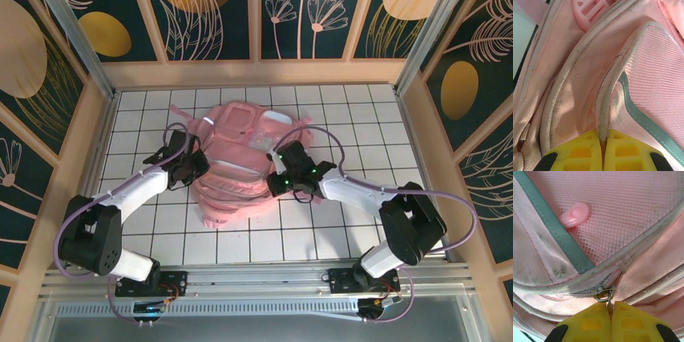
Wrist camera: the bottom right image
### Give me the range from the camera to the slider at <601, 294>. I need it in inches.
It's roughly 3.7 inches from the lens.

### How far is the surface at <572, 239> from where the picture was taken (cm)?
It's about 9.8 centimeters away.

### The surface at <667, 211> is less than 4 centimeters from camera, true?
No

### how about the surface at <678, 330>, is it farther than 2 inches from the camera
Yes

